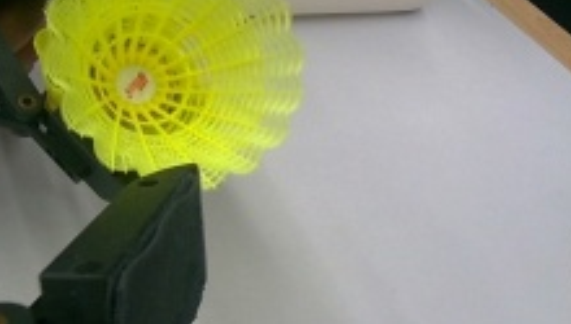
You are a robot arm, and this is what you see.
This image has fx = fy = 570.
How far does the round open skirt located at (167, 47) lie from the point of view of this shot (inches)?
6.7 inches
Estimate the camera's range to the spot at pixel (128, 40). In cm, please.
16.6 centimetres
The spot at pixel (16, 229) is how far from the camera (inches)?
9.9 inches
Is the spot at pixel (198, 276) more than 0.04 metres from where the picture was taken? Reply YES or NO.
YES
